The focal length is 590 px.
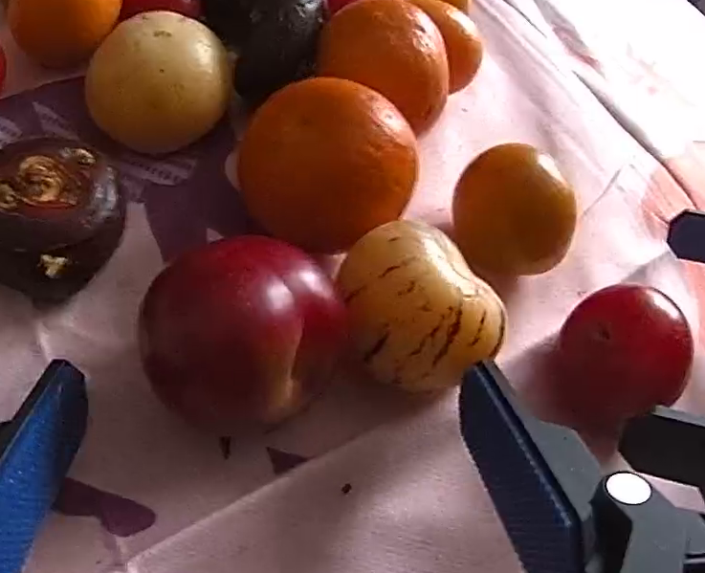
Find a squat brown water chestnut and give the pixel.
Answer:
[40,217]

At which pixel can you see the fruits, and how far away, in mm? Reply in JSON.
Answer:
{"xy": [279, 124], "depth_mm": 140}

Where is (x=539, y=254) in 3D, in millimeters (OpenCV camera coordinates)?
(53, -8, 161)

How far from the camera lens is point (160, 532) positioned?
108 mm

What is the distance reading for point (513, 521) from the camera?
9.4 centimetres

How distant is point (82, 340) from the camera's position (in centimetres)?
12.4

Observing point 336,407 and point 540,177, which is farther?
point 540,177

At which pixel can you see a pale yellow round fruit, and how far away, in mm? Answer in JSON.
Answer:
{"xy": [157, 80], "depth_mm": 139}

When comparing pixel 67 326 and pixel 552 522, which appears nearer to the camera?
pixel 552 522

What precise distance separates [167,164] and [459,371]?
0.10m

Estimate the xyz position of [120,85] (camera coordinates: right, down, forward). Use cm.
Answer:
(-6.0, -5.2, 13.8)

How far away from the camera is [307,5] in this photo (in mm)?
159

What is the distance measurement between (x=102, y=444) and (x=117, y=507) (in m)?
0.01

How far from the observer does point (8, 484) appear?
74 mm

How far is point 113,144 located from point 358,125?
0.235 ft

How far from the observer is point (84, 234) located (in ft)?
0.39

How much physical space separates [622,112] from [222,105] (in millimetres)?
199

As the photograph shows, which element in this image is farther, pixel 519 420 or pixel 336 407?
pixel 336 407

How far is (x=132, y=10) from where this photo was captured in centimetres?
16.1

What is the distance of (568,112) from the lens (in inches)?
9.31
